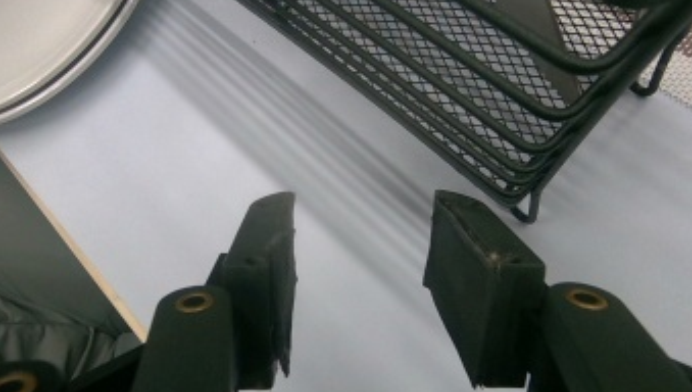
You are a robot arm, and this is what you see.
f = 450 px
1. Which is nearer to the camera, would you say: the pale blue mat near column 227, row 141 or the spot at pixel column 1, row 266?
pale blue mat near column 227, row 141
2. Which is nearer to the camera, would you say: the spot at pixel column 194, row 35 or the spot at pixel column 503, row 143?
spot at pixel column 503, row 143
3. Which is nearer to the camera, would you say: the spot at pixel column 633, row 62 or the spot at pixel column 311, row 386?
spot at pixel column 633, row 62
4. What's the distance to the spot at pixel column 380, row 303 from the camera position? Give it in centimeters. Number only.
16.7
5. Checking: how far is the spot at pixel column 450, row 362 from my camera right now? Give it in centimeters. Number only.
15.8
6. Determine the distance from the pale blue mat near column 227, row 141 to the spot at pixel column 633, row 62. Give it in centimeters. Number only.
16.2
